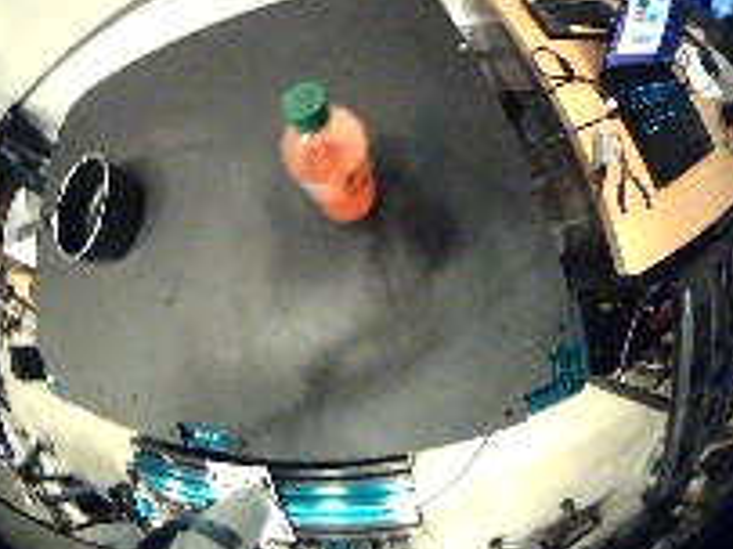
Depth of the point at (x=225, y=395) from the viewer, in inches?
14.6 inches.
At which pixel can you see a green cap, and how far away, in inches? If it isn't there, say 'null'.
(x=305, y=99), 5.8 inches
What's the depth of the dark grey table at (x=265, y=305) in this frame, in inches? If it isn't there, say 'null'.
That's 14.7 inches.
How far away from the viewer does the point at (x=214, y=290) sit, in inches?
Roughly 15.0 inches from the viewpoint.
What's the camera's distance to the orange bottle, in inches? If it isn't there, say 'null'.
7.4 inches.
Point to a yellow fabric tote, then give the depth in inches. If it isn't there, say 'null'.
null
